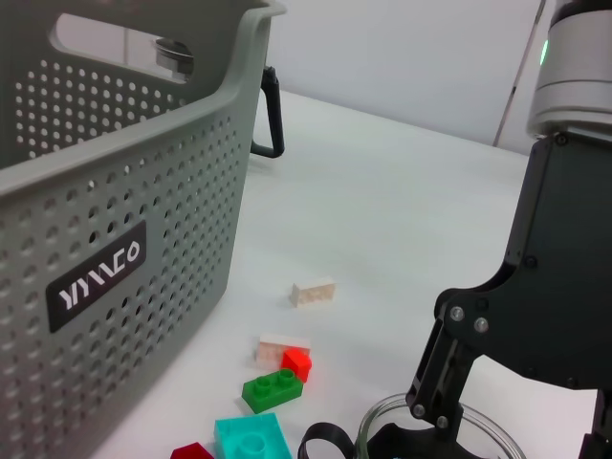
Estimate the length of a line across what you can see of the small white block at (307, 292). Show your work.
Real size: about 3.3 cm
Endpoints: (291, 296), (335, 287)
Apparent size = sqrt((335 - 291)^2 + (296 - 287)^2) = 45 px
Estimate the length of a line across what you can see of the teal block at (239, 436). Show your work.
Real size: about 3.3 cm
Endpoints: (215, 436), (283, 436)
Apparent size = 283 - 215 = 68 px
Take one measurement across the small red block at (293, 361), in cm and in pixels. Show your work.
Real size: about 1.8 cm
Endpoints: (283, 354), (309, 371)
Apparent size = sqrt((309 - 283)^2 + (371 - 354)^2) = 31 px
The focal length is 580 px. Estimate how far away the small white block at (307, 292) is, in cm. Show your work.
Depth = focal length * real size / apparent size = 580 * 3.3 / 45 = 42.5 cm
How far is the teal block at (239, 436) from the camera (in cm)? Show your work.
Depth = focal length * real size / apparent size = 580 * 3.3 / 68 = 28.1 cm
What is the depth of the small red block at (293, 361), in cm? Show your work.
Depth = focal length * real size / apparent size = 580 * 1.8 / 31 = 33.7 cm
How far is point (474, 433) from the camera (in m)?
0.332
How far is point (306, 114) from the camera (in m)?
0.849
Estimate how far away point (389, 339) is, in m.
0.396
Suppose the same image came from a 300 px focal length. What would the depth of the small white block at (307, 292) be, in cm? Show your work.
Depth = focal length * real size / apparent size = 300 * 3.3 / 45 = 22.0 cm
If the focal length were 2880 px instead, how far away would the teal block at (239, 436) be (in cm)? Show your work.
Depth = focal length * real size / apparent size = 2880 * 3.3 / 68 = 139.8 cm
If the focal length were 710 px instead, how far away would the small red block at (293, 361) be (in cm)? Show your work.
Depth = focal length * real size / apparent size = 710 * 1.8 / 31 = 41.2 cm
